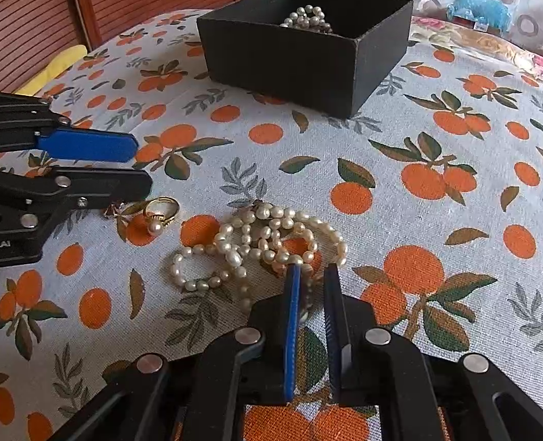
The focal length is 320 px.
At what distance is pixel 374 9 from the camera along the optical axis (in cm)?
21.8

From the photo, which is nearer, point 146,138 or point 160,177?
point 160,177

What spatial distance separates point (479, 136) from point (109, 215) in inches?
9.29

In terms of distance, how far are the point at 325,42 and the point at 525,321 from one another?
0.580 ft

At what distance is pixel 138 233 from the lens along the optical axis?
0.155 m

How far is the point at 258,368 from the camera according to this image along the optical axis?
0.242 feet

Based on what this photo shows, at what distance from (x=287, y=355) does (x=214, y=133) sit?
15.5cm

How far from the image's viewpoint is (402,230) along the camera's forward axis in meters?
0.139

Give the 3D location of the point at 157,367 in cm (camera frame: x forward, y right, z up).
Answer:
(7.0, -2.9, -3.7)

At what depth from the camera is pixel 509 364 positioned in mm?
93

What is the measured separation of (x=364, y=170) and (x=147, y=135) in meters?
0.148

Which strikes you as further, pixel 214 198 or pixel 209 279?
pixel 214 198

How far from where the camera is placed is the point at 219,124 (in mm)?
201

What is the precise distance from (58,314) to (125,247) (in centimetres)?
5.4

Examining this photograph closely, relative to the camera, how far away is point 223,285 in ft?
0.439

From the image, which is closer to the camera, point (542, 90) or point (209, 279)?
point (209, 279)

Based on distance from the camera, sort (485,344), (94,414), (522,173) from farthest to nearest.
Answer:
1. (522,173)
2. (485,344)
3. (94,414)

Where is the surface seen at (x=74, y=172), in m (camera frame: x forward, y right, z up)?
(0.120, -0.088, 0.019)

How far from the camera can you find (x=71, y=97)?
271 millimetres

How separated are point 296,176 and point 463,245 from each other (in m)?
0.093

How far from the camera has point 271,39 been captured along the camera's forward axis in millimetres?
173

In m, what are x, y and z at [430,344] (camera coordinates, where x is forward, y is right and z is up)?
(0.106, 0.061, -0.051)

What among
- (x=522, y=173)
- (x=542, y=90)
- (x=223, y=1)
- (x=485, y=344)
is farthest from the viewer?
(x=223, y=1)
